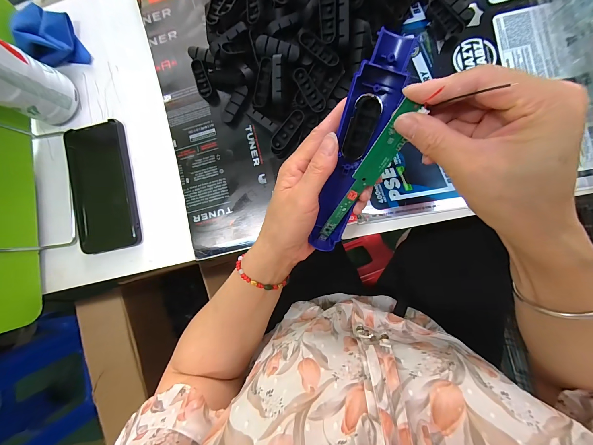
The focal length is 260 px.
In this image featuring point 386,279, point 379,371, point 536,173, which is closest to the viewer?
point 536,173

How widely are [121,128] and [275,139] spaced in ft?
0.65

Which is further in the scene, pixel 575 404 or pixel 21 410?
pixel 21 410

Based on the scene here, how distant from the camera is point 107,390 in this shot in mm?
781

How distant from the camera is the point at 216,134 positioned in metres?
0.32

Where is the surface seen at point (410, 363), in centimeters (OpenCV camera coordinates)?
(9.0, 11.1, 20.6)

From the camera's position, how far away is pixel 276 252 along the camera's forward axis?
228mm

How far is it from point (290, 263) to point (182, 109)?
0.774 feet

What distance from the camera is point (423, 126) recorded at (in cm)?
17.0

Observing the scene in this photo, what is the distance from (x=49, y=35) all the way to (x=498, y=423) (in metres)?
0.59

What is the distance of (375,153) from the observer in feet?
0.66

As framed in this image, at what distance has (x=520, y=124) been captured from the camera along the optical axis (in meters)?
0.14

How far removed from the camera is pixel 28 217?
327 mm

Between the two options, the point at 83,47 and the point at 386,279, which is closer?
the point at 83,47

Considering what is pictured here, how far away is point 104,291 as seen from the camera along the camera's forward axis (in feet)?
2.63

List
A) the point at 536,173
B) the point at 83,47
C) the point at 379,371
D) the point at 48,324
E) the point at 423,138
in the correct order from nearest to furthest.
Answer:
the point at 536,173, the point at 423,138, the point at 379,371, the point at 83,47, the point at 48,324

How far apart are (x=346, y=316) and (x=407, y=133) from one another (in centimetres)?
19.7

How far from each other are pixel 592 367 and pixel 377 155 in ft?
0.76

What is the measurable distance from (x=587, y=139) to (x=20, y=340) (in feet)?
5.07

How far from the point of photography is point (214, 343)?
0.27 metres

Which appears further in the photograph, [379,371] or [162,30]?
[162,30]

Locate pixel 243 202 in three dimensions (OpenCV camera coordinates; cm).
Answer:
(-6.2, -2.3, 30.8)

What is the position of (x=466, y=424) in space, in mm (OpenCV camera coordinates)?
(108, 129, 166)
